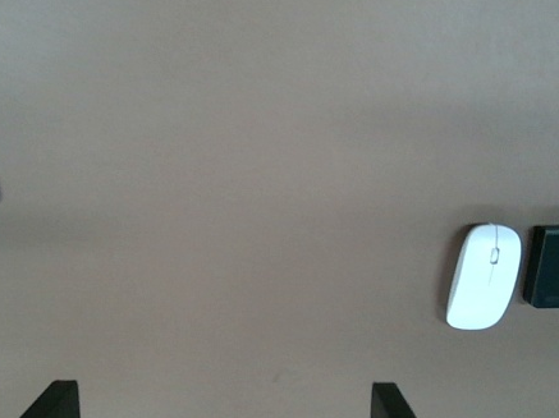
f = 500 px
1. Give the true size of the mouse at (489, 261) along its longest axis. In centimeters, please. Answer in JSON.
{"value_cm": 10.8}
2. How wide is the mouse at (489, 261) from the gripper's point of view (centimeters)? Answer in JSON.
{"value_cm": 6.1}
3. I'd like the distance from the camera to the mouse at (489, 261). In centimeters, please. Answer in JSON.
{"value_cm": 46.7}
